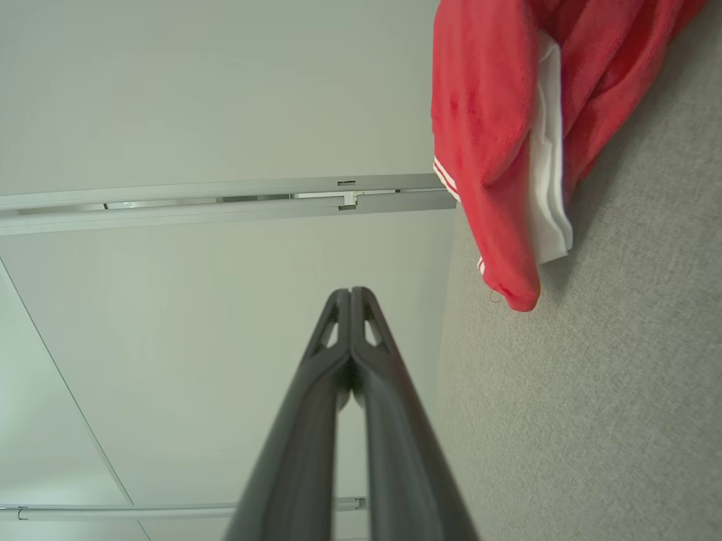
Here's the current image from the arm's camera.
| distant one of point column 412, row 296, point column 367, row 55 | Point column 412, row 296. |
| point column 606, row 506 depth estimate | 0.193 m. |
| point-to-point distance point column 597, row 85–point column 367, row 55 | 0.464 m. |
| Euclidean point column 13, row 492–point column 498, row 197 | 1.458 m. |
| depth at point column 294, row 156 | 0.591 m. |
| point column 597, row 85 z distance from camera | 0.147 m. |
